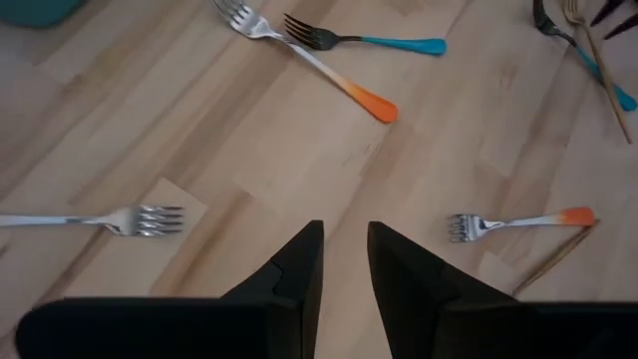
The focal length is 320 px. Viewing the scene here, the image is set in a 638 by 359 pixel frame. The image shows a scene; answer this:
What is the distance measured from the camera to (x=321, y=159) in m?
0.280

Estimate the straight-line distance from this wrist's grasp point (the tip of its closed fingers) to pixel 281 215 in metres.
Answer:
0.159

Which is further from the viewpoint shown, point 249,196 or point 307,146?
point 307,146

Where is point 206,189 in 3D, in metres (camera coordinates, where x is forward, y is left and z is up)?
(0.251, 0.089, -0.006)

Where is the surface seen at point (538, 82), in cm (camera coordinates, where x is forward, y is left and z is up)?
(36.6, -24.9, 11.5)

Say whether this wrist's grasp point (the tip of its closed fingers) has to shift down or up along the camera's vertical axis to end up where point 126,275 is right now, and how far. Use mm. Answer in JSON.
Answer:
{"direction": "down", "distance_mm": 47}

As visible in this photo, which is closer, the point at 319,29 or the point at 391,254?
the point at 391,254

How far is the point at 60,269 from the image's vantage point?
0.216m

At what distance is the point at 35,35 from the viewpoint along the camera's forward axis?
239mm

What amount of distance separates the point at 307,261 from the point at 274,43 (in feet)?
0.856

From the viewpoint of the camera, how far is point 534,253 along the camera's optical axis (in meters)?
0.321

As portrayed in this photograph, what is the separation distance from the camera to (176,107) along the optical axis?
0.256 meters

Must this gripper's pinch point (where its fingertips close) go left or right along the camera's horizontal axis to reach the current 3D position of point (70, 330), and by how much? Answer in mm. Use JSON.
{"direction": "left", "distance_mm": 37}

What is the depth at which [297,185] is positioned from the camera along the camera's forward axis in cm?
27.0

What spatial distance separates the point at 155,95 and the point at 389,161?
20.5cm

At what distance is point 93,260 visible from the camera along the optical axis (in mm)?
222

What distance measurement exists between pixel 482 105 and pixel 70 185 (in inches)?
14.79

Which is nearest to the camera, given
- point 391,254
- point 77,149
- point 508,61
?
point 391,254

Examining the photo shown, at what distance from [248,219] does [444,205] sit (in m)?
0.180

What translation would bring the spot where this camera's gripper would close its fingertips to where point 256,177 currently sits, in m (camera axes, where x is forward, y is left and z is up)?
(0.153, 0.062, 0.024)

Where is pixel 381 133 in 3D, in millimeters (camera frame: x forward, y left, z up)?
(300, -56, 46)

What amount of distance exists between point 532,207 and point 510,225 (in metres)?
0.038

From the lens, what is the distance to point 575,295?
0.325 metres

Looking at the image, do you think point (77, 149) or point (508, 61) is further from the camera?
point (508, 61)

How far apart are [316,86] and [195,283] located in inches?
7.57

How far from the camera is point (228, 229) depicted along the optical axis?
250mm

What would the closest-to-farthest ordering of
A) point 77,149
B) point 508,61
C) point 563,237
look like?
point 77,149 < point 563,237 < point 508,61
